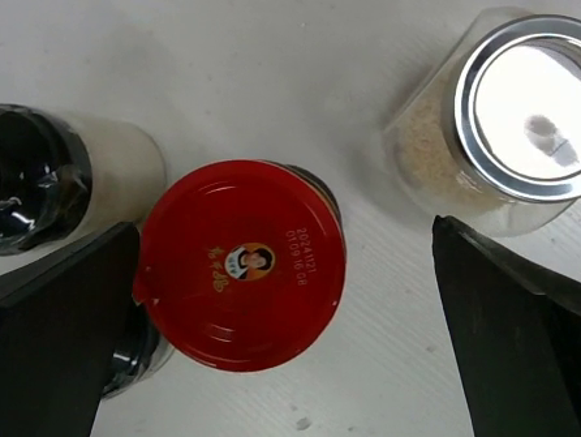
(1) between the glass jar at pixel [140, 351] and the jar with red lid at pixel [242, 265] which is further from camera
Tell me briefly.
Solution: The glass jar, by depth.
